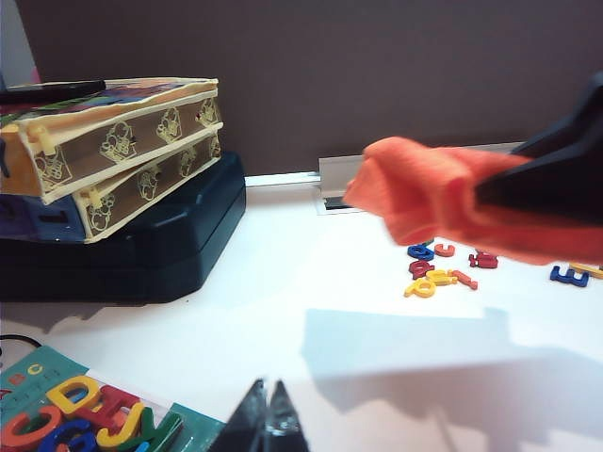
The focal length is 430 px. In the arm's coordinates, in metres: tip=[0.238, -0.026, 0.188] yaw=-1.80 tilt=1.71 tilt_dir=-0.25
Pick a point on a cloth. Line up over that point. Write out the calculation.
Cloth: pixel (433, 193)
Spot straight below the gripper: below the picture
Gap right in the picture ≈ 0.075 m
Gap up in the picture ≈ 0.144 m
Picture right, in the arm's axes = (cos(yaw), sin(yaw)) = (cos(-1.80), sin(-1.80)) = (-0.227, -0.974)
Picture up, in the arm's axes = (-sin(yaw), cos(yaw)) = (0.974, -0.227)
Move = gap right × picture right + gap up × picture up = 0.075 × (-0.227, -0.974) + 0.144 × (0.974, -0.227) = (0.123, -0.106) m
Target = tip + move = (0.238, -0.026) + (0.123, -0.106) = (0.361, -0.132) m
Length of the move = √(0.123² + (-0.106)²) = 0.162 m
Lined up to begin with (within 0.02 m)? 0.162 ≥ 0.02, so no
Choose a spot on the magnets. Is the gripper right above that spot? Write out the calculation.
Magnets: pixel (439, 280)
Spot straight below the gripper: below the picture
Gap right in the picture ≈ 0.127 m
Gap up in the picture ≈ 0.317 m
Picture right, in the arm's axes = (cos(yaw), sin(yaw)) = (cos(-1.80), sin(-1.80)) = (-0.227, -0.974)
Picture up, in the arm's axes = (-sin(yaw), cos(yaw)) = (0.974, -0.227)
Move = gap right × picture right + gap up × picture up = 0.127 × (-0.227, -0.974) + 0.317 × (0.974, -0.227) = (0.280, -0.196) m
Target = tip + move = (0.238, -0.026) + (0.280, -0.196) = (0.518, -0.222) m
Length of the move = √(0.280² + (-0.196)²) = 0.342 m
Lined up (within 0.02 m)? 0.342 ≥ 0.02, so no
